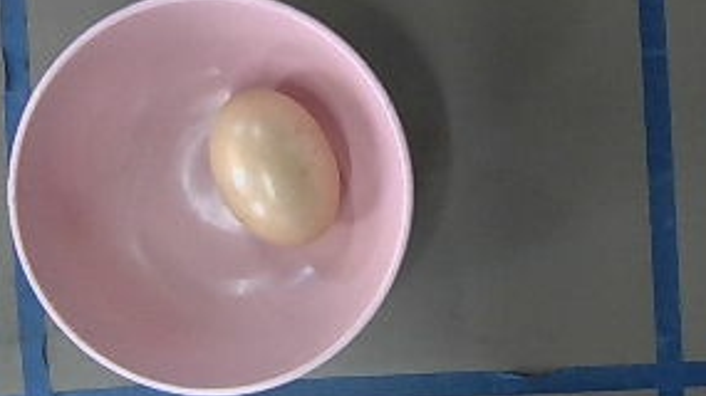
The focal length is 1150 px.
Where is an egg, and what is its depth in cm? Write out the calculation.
Location: (276, 169)
Edge pixels: (238, 95), (310, 239)
Size in the image = √((310 - 238)² + (239 - 95)²) = 161 px
Actual size ≈ 5.7 cm
Depth = focal length × actual size / size in the image = 1150 × 5.7 / 161 = 40.7 cm
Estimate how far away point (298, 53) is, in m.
0.402
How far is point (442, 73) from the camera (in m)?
0.432
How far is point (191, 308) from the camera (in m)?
0.418
